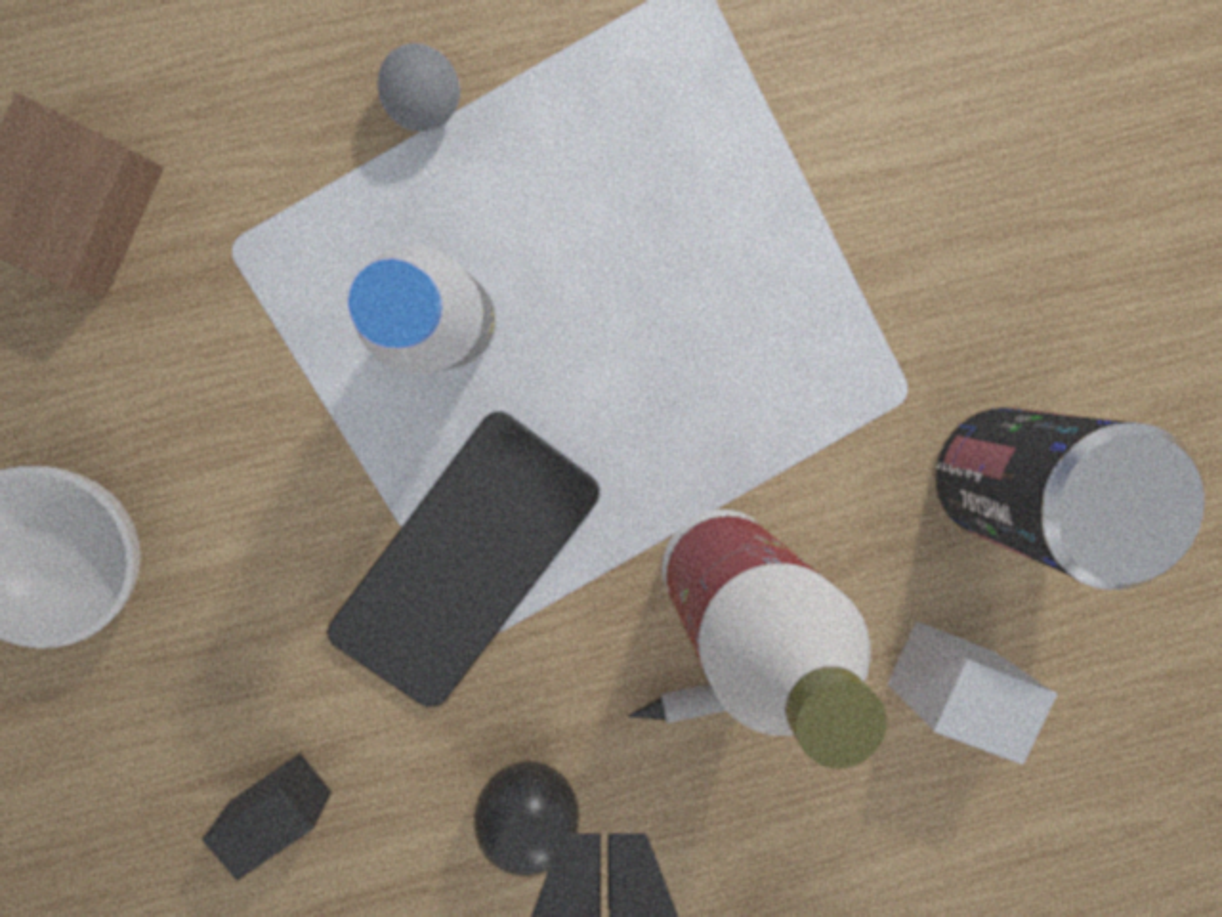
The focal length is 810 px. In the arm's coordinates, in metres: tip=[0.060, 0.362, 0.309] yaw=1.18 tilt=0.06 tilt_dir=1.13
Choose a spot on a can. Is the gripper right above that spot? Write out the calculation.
Can: at (1074, 491)
Spot straight below the gripper: (570, 514)
Offset right in the picture: about 0.213 m
Offset up in the picture: about 0.026 m
Picture right, in the arm's axes = (cos(yaw), sin(yaw)) = (cos(1.18), sin(1.18)) = (0.381, 0.925)
Picture up, in the arm's axes = (-sin(yaw), cos(yaw)) = (-0.925, 0.381)
Move = offset right * picture right + offset up * picture up = 0.213 * (0.381, 0.925) + 0.026 * (-0.925, 0.381) = (0.057, 0.207) m
New position = tip + move = (0.060, 0.362) + (0.057, 0.207) = (0.117, 0.569) m
Length of the move = sqrt(0.057^2 + 0.207^2) = 0.215 m
Lined up (within 0.02 m)? 0.215 >= 0.02, so no
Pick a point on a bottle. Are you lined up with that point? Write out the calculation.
Bottle: at (774, 639)
Spot straight below the gripper: (570, 514)
Offset right in the picture: about 0.071 m
Offset up in the picture: about -0.017 m
Picture right, in the arm's axes = (cos(yaw), sin(yaw)) = (cos(1.18), sin(1.18)) = (0.381, 0.925)
Picture up, in the arm's axes = (-sin(yaw), cos(yaw)) = (-0.925, 0.381)
Move = offset right * picture right + offset up * picture up = 0.071 * (0.381, 0.925) + (-0.017) * (-0.925, 0.381) = (0.043, 0.059) m
New position = tip + move = (0.060, 0.362) + (0.043, 0.059) = (0.103, 0.421) m
Length of the move = sqrt(0.043^2 + 0.059^2) = 0.073 m
Lined up (within 0.02 m)? 0.073 >= 0.02, so no
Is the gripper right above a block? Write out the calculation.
Block: at (268, 816)
Spot straight below the gripper: (570, 514)
Offset right in the picture: about -0.157 m
Offset up in the picture: about -0.149 m
Picture right, in the arm's axes = (cos(yaw), sin(yaw)) = (cos(1.18), sin(1.18)) = (0.381, 0.925)
Picture up, in the arm's axes = (-sin(yaw), cos(yaw)) = (-0.925, 0.381)
Move = offset right * picture right + offset up * picture up = -0.157 * (0.381, 0.925) + (-0.149) * (-0.925, 0.381) = (0.078, -0.202) m
New position = tip + move = (0.060, 0.362) + (0.078, -0.202) = (0.138, 0.160) m
Length of the move = sqrt(0.078^2 + (-0.202)^2) = 0.217 m
Lined up (within 0.02 m)? 0.217 >= 0.02, so no
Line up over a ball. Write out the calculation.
Ball: at (524, 816)
Spot straight below the gripper: (570, 514)
Offset right in the picture: about -0.026 m
Offset up in the picture: about -0.147 m
Picture right, in the arm's axes = (cos(yaw), sin(yaw)) = (cos(1.18), sin(1.18)) = (0.381, 0.925)
Picture up, in the arm's axes = (-sin(yaw), cos(yaw)) = (-0.925, 0.381)
Move = offset right * picture right + offset up * picture up = -0.026 * (0.381, 0.925) + (-0.147) * (-0.925, 0.381) = (0.126, -0.080) m
New position = tip + move = (0.060, 0.362) + (0.126, -0.080) = (0.186, 0.282) m
Length of the move = sqrt(0.126^2 + (-0.080)^2) = 0.149 m
Lined up before the move (within 0.02 m)? 0.149 >= 0.02, so no
